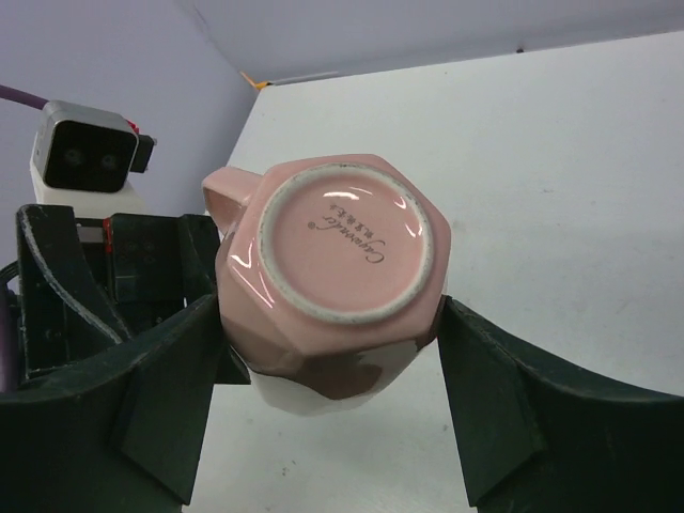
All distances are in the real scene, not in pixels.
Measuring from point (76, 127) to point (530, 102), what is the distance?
49.1 cm

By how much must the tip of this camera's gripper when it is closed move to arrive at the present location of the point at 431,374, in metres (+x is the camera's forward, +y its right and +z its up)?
(0.292, 0.099, -0.107)

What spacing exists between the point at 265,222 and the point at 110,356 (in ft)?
0.15

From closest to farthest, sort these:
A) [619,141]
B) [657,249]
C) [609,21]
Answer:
[657,249]
[619,141]
[609,21]

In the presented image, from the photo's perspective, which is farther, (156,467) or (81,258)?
(81,258)

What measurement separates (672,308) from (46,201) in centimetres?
46.8

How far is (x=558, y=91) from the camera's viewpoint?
0.50 meters

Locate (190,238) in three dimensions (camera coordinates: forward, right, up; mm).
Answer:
(246, -87, 9)

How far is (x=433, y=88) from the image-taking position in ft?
1.99

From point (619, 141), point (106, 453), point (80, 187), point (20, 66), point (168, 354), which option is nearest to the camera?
point (106, 453)

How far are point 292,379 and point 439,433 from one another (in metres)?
0.36

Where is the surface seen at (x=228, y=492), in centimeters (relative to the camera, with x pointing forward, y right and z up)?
(51.1, -13.7, -29.1)

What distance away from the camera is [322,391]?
0.11m

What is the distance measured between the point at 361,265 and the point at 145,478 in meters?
0.07

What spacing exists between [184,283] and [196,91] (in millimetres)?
642

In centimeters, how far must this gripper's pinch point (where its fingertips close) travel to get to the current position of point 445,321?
3.9

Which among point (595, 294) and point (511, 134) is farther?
point (511, 134)

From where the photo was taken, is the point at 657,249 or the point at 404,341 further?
the point at 657,249

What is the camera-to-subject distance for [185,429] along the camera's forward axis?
108 mm

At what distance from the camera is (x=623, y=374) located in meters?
0.36

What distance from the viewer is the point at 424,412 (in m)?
0.43

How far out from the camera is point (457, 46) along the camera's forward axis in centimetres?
60.7

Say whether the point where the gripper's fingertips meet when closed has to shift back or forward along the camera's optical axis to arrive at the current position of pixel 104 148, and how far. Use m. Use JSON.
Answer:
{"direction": "forward", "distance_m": 0.080}

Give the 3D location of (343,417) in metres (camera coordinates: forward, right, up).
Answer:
(0.473, 0.004, -0.183)

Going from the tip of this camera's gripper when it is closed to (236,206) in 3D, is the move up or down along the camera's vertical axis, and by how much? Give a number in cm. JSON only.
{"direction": "up", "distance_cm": 3.4}

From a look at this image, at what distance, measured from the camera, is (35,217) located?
0.628ft

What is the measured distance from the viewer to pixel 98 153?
0.753 ft
